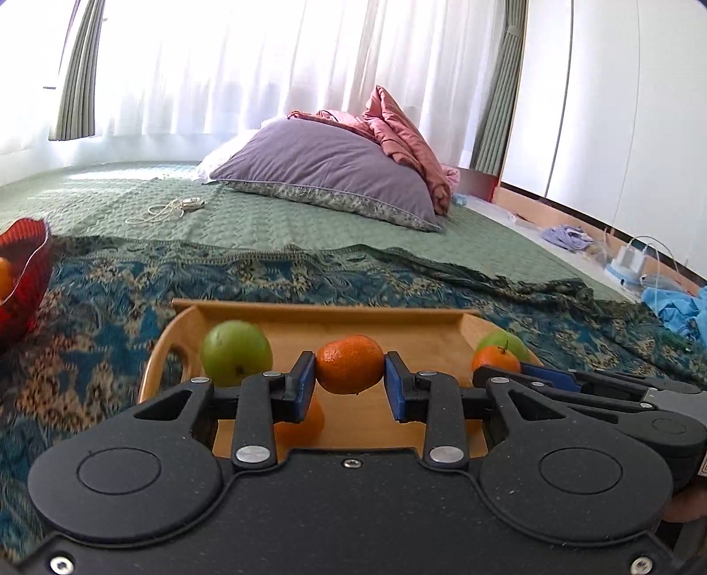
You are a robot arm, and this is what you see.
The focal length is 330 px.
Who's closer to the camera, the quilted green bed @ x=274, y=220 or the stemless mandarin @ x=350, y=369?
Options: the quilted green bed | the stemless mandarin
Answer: the stemless mandarin
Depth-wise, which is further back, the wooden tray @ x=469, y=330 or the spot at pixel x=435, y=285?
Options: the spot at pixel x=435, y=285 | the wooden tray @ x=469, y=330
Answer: the spot at pixel x=435, y=285
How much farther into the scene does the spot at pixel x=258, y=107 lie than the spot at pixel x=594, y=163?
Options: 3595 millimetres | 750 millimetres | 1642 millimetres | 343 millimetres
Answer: 343 millimetres
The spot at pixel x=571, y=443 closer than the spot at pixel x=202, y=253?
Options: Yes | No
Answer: Yes
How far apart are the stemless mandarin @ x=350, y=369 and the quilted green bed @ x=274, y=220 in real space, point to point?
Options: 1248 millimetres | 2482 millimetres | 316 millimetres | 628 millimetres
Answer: 628 millimetres
